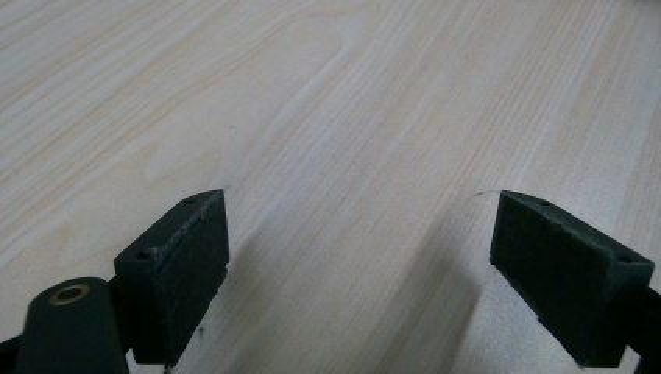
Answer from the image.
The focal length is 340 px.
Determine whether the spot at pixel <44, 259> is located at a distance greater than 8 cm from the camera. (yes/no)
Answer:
yes
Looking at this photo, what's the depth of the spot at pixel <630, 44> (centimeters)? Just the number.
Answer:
15.3
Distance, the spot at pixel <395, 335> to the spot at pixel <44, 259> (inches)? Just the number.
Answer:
4.5
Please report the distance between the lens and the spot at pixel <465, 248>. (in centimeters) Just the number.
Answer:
11.3
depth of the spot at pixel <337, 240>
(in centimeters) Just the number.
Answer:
11.3
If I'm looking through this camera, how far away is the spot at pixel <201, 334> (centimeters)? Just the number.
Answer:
10.0
